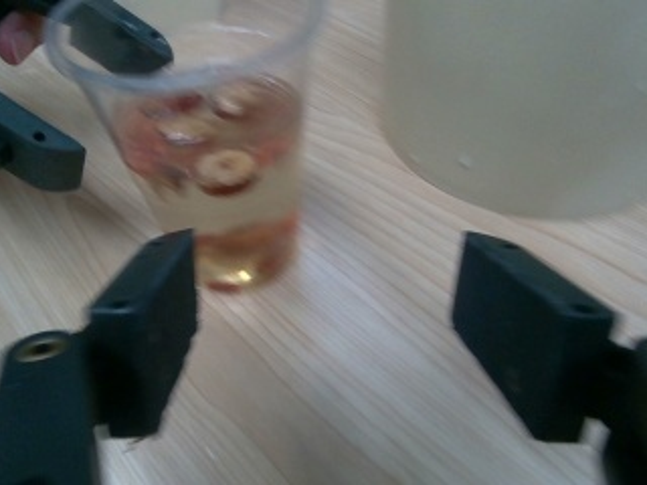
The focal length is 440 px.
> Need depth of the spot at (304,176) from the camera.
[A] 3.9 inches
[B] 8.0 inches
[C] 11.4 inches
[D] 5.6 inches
[B] 8.0 inches
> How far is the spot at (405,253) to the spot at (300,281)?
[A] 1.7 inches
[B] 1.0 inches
[A] 1.7 inches
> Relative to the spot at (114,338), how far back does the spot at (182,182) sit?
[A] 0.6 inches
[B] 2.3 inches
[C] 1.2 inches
[B] 2.3 inches
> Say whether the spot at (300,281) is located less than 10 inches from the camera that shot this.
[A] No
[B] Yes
[B] Yes
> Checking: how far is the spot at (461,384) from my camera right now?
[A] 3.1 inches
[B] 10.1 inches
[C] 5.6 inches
[C] 5.6 inches
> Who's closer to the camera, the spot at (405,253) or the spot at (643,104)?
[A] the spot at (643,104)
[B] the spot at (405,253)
[A] the spot at (643,104)
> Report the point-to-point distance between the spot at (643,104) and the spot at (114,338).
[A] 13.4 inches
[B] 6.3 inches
[B] 6.3 inches
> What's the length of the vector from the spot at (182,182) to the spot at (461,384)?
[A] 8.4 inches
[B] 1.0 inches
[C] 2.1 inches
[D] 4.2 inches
[D] 4.2 inches
